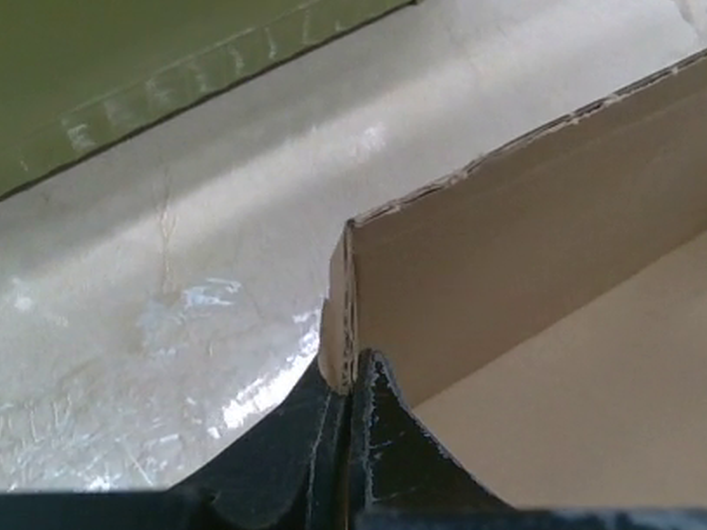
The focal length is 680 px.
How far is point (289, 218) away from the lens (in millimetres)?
309

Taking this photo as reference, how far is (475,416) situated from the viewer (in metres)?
0.280

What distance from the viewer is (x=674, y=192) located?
0.216 metres

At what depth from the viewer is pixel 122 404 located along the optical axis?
0.909 ft

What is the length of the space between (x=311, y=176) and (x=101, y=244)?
9.6 cm

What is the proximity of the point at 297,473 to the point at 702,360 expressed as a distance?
0.274 meters

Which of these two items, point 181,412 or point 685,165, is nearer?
point 685,165

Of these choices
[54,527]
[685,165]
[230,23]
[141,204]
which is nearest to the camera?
[54,527]

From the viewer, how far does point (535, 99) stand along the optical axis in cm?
34.5

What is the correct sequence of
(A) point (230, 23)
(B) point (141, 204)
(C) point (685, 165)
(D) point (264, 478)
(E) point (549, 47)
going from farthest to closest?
(E) point (549, 47) > (B) point (141, 204) > (A) point (230, 23) > (C) point (685, 165) > (D) point (264, 478)

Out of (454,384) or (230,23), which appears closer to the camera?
(230,23)

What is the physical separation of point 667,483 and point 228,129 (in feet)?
0.824

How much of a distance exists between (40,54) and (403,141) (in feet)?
0.558

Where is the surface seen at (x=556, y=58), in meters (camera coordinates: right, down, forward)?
(0.109, -0.111, 0.355)

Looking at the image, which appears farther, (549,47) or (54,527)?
(549,47)

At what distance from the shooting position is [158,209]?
302 mm

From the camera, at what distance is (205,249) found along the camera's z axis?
0.300 m

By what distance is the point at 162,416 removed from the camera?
278mm

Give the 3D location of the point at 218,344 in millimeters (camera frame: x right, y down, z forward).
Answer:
(-57, 33, 289)

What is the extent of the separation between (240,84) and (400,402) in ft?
0.818

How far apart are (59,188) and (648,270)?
0.875 feet

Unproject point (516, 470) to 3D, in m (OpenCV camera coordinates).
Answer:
(0.067, 0.084, 0.277)

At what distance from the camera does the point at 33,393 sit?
274 mm
